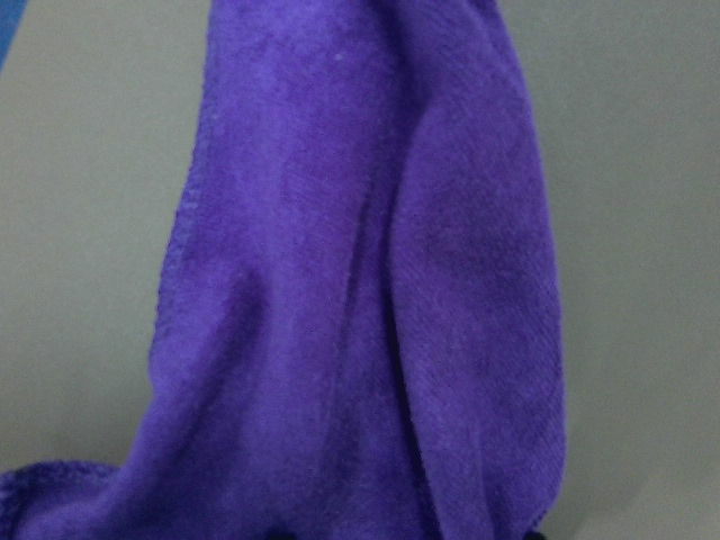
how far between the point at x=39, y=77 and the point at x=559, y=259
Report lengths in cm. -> 14.5 centimeters.
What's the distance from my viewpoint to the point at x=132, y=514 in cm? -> 13.3 centimeters.
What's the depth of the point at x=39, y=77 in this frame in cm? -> 13.4 centimeters.
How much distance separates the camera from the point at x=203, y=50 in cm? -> 13.4 centimeters.
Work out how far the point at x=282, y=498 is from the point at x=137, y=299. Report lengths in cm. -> 6.5 centimeters.
